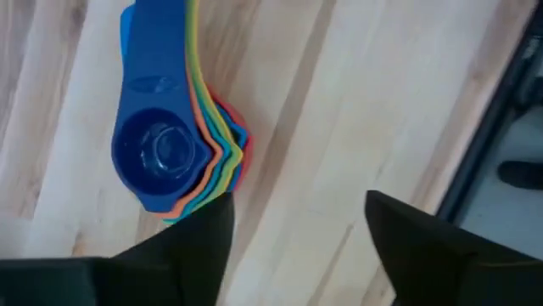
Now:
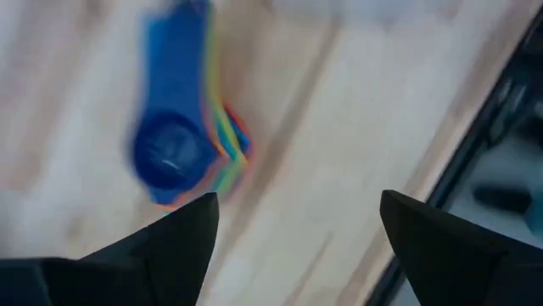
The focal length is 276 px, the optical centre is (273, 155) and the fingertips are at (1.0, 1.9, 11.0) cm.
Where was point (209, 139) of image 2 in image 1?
[200, 135]
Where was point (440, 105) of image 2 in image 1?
[458, 71]
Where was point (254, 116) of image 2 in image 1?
[252, 107]
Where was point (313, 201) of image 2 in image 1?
[326, 192]
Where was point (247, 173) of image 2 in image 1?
[246, 168]
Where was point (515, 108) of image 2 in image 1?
[541, 70]
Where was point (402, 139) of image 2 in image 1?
[418, 115]
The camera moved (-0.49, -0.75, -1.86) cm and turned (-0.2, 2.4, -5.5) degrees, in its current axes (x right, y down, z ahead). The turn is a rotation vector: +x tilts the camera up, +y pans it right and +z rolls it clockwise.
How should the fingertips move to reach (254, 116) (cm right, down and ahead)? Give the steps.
Same point in image 1: (252, 107)
Lens distortion: small
Corrected for the turn = (252, 107) rotated by (0.2, -2.4, 5.5) degrees = (245, 103)
Shift in y = 103 - 116 = -13 px
Pixels from centre = 103 - 155 = -52 px
Depth = (focal length × move down - pixels from centre × move ahead) / shift = (276 × (-0.75) - (-52) × (-1.86)) / (-13) = (-207 - 96.72) / (-13) = -303.72 / (-13) = 23.4 cm
Right of the camera = (x - centre x) × depth / focal length = (254 - 273) × 23.4 / 276 = -1.6 cm
Down from the camera = (y - centre y) × depth / focal length = (116 - 155) × 23.4 / 276 = -3.3 cm
Offset = (right, down, depth) - fingertips = (-1.6, -3.3, 23.4) - (1.0, 1.9, 11.0) = (-2.6, -5.2, 12.4) cm
Between the fingers? no
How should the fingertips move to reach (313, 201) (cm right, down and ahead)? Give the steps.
Same point in image 1: (326, 192)
Lens distortion: small
Corrected for the turn = (326, 192) rotated by (0.2, -2.4, 5.5) degrees = (310, 195)
Shift in y = 195 - 201 = -6 px, too small to triangulate
Depth ≈ 23.9 cm
Right of the camera = (x - centre x) × depth / focal length = (313 - 273) × 23.9 / 276 = 3.5 cm
Down from the camera = (y - centre y) × depth / focal length = (201 - 155) × 23.9 / 276 = 4.0 cm
Offset = (right, down, depth) - fingertips = (3.5, 4.0, 23.9) - (1.0, 1.9, 11.0) = (2.5, 2.1, 12.9) cm
Between the fingers? no
